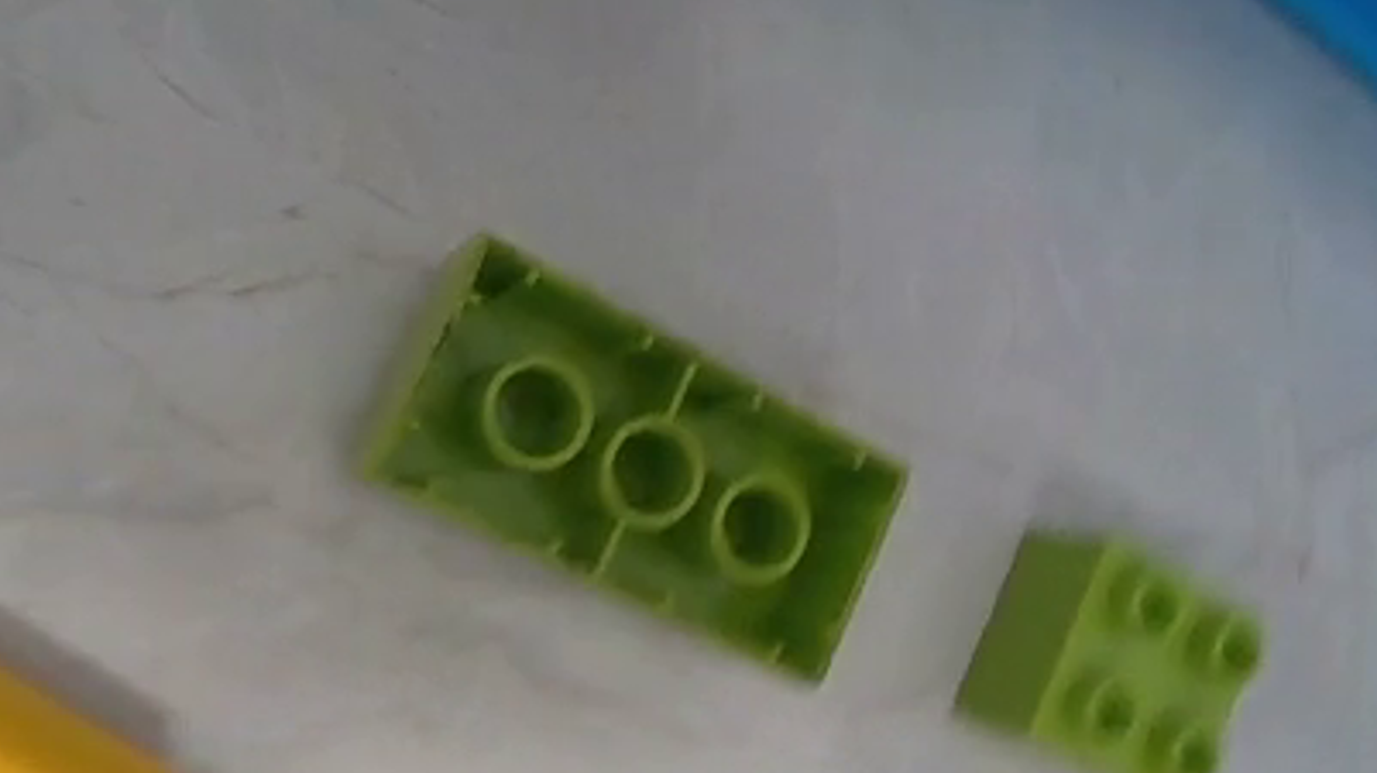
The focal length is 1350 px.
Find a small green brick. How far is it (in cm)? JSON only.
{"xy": [1114, 664], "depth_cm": 18.9}
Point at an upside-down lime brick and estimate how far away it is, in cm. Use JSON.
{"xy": [633, 465], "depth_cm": 17.0}
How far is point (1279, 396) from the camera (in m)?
0.221
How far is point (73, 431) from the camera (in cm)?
16.3
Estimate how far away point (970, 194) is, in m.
0.201
